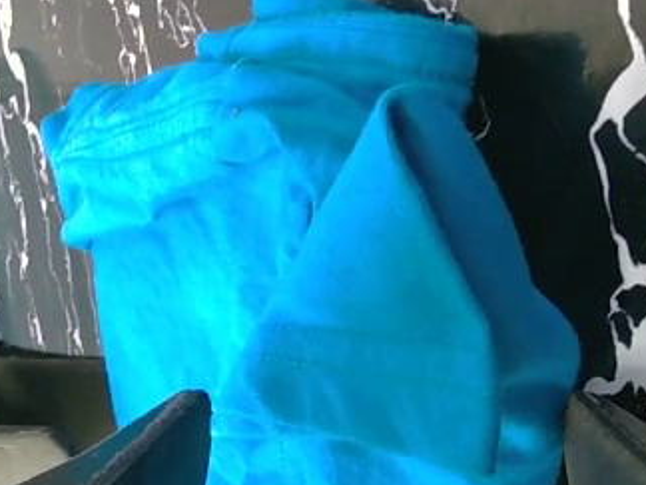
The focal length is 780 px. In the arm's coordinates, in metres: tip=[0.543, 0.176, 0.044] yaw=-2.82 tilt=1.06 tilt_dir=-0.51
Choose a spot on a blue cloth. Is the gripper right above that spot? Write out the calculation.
Blue cloth: at (282, 202)
Going straight down, the gripper lands at: (385, 407)
Gap right in the image: about -0.039 m
Gap up in the image: about 0.037 m
Image right, in the arm's axes = (cos(yaw), sin(yaw)) = (cos(-2.82), sin(-2.82)) = (-0.949, -0.316)
Image up, in the arm's axes = (-sin(yaw), cos(yaw)) = (0.316, -0.949)
Move = gap right * image right + gap up * image up = -0.039 * (-0.949, -0.316) + 0.037 * (0.316, -0.949) = (0.049, -0.023) m
Target = tip + move = (0.543, 0.176) + (0.049, -0.023) = (0.592, 0.153) m
Distance to move = sqrt(0.049^2 + (-0.023)^2) = 0.054 m
Lined up (within 0.02 m)? 0.054 >= 0.02, so no
